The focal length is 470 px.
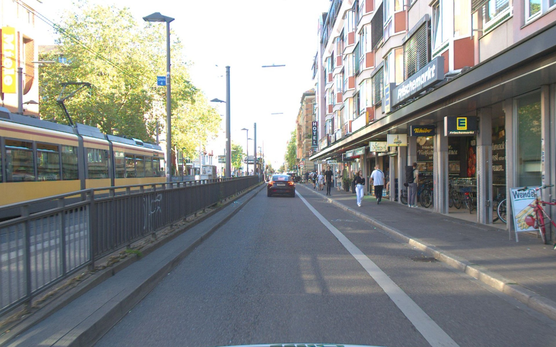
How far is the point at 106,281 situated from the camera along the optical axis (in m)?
5.65

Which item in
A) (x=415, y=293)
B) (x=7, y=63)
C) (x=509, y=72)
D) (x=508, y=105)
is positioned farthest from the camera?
(x=7, y=63)

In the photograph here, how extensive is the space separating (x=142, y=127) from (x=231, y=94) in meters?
30.4

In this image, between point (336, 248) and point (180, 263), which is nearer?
point (180, 263)

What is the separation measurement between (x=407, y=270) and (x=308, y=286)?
209cm

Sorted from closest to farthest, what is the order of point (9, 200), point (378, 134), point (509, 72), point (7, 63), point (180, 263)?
point (180, 263), point (509, 72), point (9, 200), point (378, 134), point (7, 63)

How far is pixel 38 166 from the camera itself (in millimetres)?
15337

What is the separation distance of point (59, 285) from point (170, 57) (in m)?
6.77

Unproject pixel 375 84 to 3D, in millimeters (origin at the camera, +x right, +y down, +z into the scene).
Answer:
(5105, -4519, 25703)

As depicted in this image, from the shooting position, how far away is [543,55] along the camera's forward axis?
302 inches

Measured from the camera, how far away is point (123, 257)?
702 cm

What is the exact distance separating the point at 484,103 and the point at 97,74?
45570 millimetres

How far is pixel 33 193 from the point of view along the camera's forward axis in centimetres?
1498

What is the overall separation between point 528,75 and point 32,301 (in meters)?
8.38

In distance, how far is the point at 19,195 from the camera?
46.6 ft

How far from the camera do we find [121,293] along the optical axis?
5439 mm

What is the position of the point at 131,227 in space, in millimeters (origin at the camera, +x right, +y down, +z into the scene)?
(-2284, 826, 7079)

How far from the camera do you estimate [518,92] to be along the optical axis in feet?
32.6

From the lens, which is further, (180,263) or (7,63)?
(7,63)

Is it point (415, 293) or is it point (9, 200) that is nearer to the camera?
point (415, 293)

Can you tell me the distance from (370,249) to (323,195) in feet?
86.6

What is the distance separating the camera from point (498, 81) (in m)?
9.59

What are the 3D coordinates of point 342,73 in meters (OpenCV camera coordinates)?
(4.95, -7.64, 38.63)
